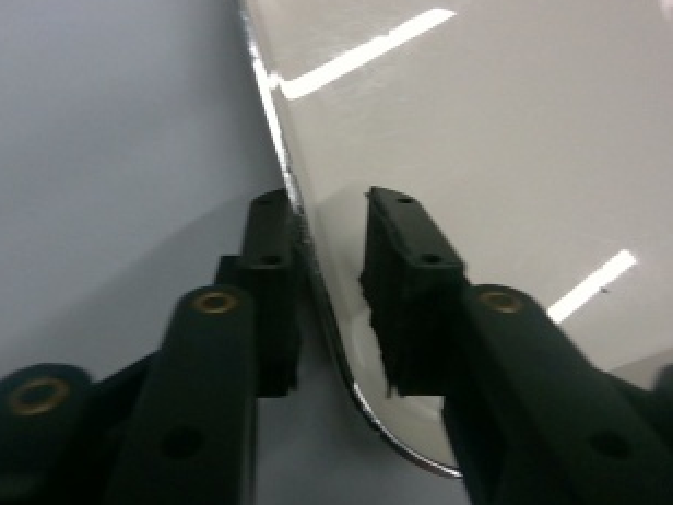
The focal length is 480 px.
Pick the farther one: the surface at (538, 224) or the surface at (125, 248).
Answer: The surface at (538, 224) is the more distant one.
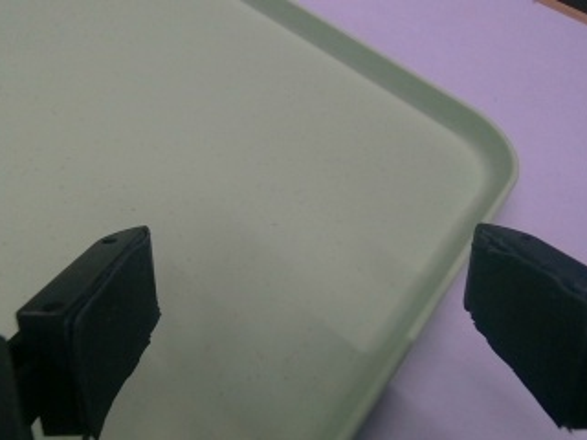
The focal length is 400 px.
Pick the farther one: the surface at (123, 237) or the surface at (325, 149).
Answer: The surface at (325, 149) is the more distant one.
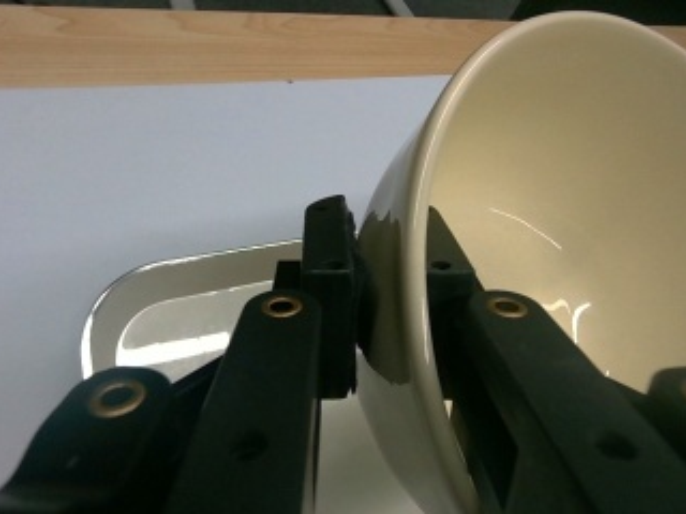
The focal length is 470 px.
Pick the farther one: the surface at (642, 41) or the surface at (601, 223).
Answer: The surface at (601, 223) is the more distant one.
